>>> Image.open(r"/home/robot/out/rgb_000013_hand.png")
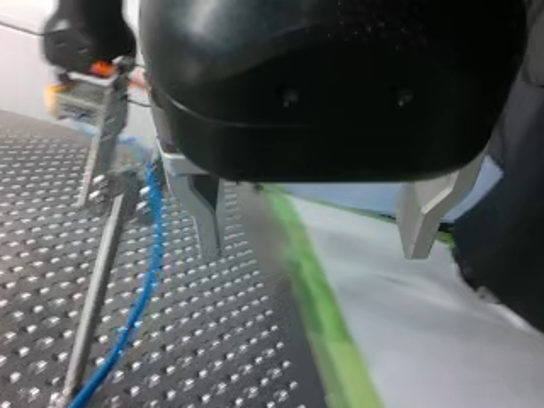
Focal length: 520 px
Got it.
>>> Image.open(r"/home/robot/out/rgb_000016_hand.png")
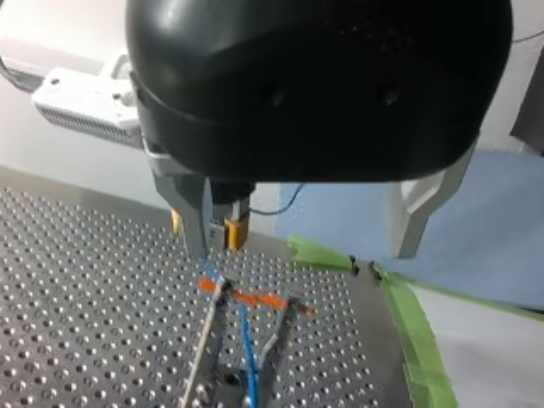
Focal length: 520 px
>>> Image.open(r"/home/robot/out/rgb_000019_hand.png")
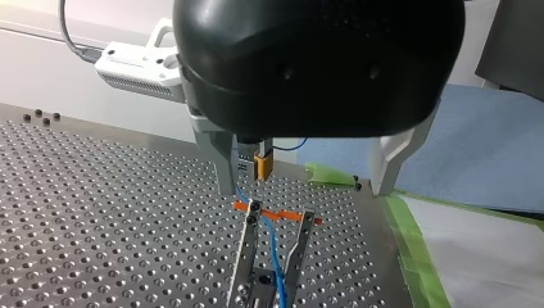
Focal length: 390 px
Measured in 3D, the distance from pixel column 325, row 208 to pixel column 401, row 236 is 10.7 centimeters.
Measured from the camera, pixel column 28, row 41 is 102.8 centimeters away.
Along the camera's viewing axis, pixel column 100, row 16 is 113.3 centimeters out.
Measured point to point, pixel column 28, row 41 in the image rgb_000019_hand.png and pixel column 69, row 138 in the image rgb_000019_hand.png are 63.8 centimeters apart.
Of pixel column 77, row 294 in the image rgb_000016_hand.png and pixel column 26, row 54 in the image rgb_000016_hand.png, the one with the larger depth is pixel column 26, row 54 in the image rgb_000016_hand.png.
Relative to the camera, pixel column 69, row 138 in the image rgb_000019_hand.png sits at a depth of 57.7 centimeters.
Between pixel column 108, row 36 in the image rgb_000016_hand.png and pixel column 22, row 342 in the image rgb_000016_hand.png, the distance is 91.0 centimeters.
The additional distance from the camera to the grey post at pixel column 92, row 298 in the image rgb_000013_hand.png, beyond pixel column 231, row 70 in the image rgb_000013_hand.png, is 15.5 centimeters.
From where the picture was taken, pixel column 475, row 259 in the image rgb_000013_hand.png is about 72.6 centimeters away.
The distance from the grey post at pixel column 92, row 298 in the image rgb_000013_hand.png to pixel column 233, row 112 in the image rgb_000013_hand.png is 17.8 centimeters.
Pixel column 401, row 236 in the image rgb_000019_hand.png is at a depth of 51.3 centimeters.
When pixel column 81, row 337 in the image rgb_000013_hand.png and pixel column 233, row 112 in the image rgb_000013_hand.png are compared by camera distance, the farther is pixel column 81, row 337 in the image rgb_000013_hand.png.
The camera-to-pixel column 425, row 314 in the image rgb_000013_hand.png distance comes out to 51.5 centimeters.
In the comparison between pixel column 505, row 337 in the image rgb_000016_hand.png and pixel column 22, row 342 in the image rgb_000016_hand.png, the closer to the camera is pixel column 22, row 342 in the image rgb_000016_hand.png.
